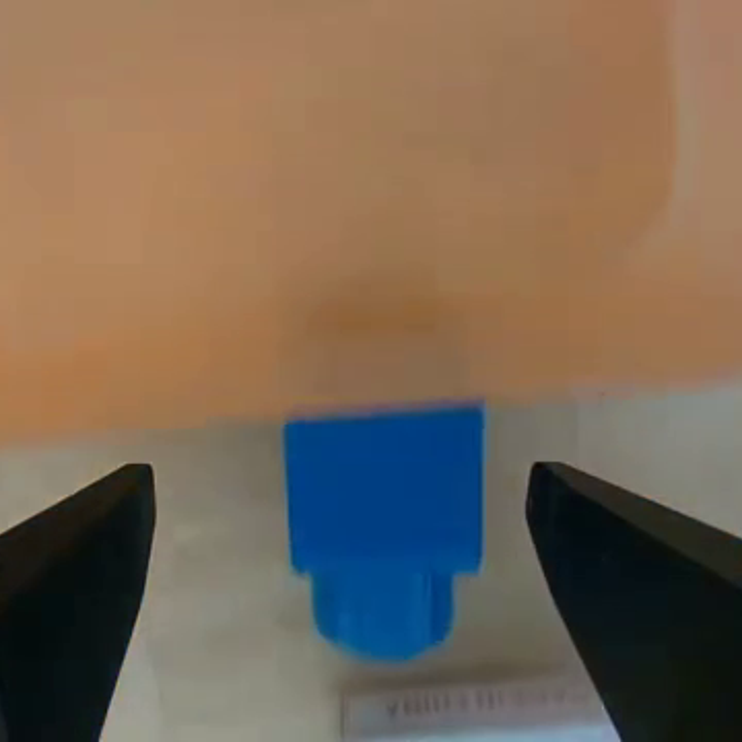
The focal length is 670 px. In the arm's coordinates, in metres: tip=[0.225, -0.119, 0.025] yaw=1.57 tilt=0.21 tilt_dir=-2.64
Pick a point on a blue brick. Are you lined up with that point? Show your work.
Blue brick: pixel (386, 522)
Where the gripper would land: (340, 479)
Offset right in the picture ≈ 0.008 m
Offset up in the picture ≈ -0.008 m
Picture right, in the arm's axes = (cos(yaw), sin(yaw)) = (cos(1.57), sin(1.57)) = (0.001, 1.000)
Picture up, in the arm's axes = (-sin(yaw), cos(yaw)) = (-1.000, 0.001)
Move = offset right * picture right + offset up * picture up = 0.008 * (0.001, 1.000) + (-0.008) * (-1.000, 0.001) = (0.008, 0.008) m
Goal = tip + move = (0.225, -0.119) + (0.008, 0.008) = (0.233, -0.111) m
Length of the move = sqrt(0.008^2 + 0.008^2) = 0.011 m
Lined up (within 0.02 m)? 0.011 < 0.02, so yes
